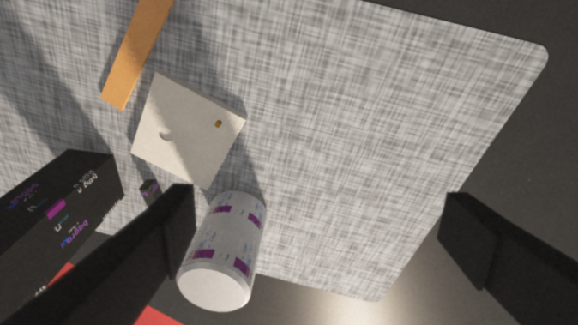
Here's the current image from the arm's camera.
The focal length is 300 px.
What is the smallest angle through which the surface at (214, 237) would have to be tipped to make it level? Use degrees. 90 deg
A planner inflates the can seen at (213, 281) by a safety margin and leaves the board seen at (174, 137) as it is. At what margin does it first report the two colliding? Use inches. 0.5 inches
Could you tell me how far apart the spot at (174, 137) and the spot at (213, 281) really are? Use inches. 6.0 inches
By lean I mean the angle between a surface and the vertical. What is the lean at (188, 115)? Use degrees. 90 deg
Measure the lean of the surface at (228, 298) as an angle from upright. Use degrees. 90 deg
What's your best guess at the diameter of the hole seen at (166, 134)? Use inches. 0.7 inches
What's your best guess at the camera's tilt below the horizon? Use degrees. 55 deg
